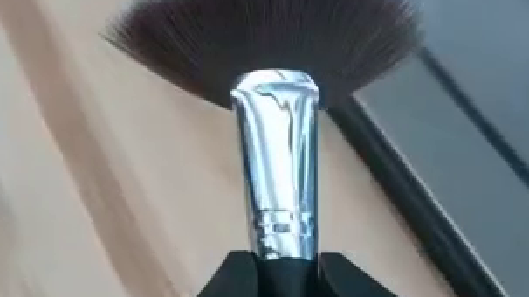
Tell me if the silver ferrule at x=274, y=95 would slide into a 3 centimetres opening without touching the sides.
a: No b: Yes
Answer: b
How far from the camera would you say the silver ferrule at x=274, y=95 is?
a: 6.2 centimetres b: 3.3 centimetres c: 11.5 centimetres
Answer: c
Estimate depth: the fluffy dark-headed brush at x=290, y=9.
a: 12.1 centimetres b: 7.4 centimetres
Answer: a
